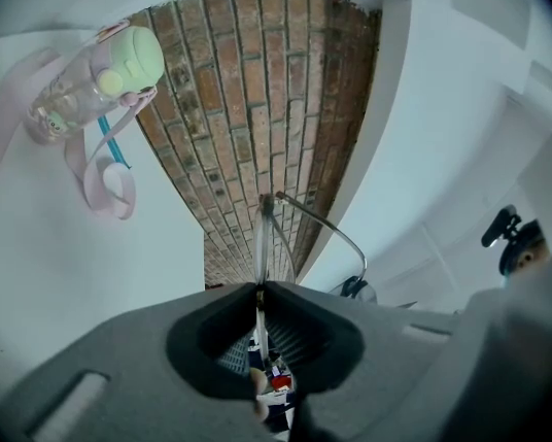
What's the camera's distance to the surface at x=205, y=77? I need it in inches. 10.2 in, roughly.
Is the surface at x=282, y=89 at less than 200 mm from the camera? Nope
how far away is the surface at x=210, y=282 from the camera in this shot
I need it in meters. The camera is 1.462 m from the surface at x=210, y=282.
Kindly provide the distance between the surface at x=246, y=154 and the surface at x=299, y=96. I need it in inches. 9.5 in
